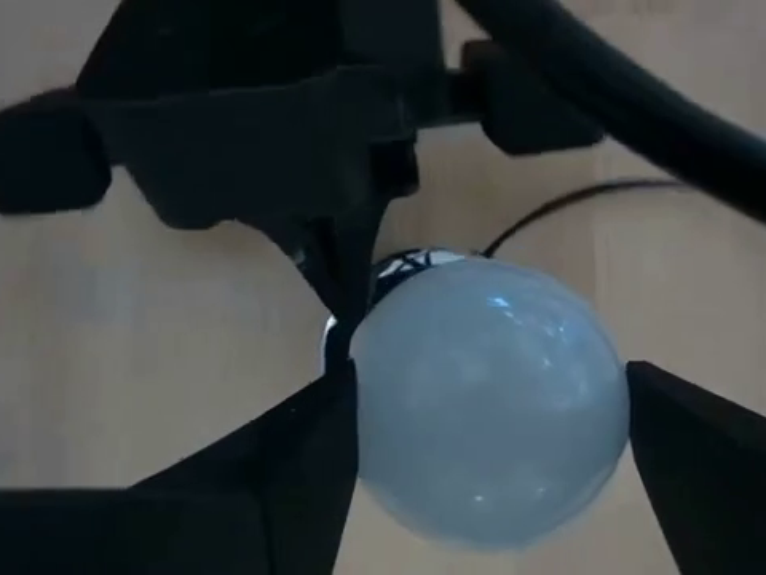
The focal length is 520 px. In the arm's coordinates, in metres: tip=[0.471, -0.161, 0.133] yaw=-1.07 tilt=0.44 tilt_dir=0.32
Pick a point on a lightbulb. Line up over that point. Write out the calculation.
Lightbulb: at (485, 398)
Where the gripper would land: (493, 378)
Offset right in the image ≈ -0.004 m
Offset up in the image ≈ -0.003 m
Image right, in the arm's axes = (cos(yaw), sin(yaw)) = (cos(-1.07), sin(-1.07)) = (0.480, -0.877)
Image up, in the arm's axes = (-sin(yaw), cos(yaw)) = (0.877, 0.480)
Move = offset right × image right + offset up × image up = -0.004 × (0.480, -0.877) + (-0.003) × (0.877, 0.480) = (-0.005, 0.002) m
New position = tip + move = (0.471, -0.161) + (-0.005, 0.002) = (0.466, -0.159) m
Distance to move = √((-0.005)² + 0.002²) = 0.005 m
Lined up before moving (within 0.02 m)? 0.005 < 0.02, so yes
